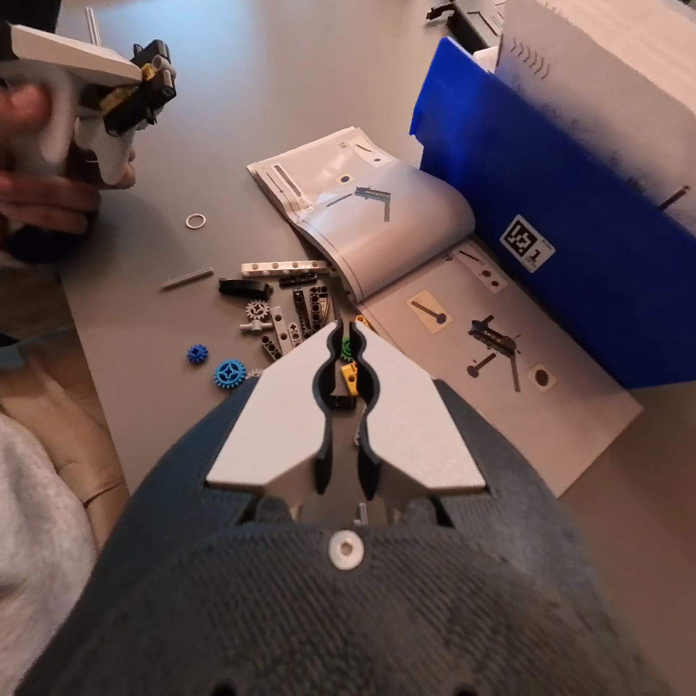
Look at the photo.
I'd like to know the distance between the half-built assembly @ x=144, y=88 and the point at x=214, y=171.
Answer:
13.3 cm
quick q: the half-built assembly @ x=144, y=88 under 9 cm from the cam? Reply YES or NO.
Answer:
NO
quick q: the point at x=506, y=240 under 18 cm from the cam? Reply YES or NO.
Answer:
NO
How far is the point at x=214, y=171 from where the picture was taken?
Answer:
28.0 cm
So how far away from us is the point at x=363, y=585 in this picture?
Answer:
4.6 cm
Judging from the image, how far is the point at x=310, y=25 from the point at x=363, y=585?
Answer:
57.4 cm
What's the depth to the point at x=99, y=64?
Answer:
14.7 cm
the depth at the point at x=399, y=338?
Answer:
22.3 cm
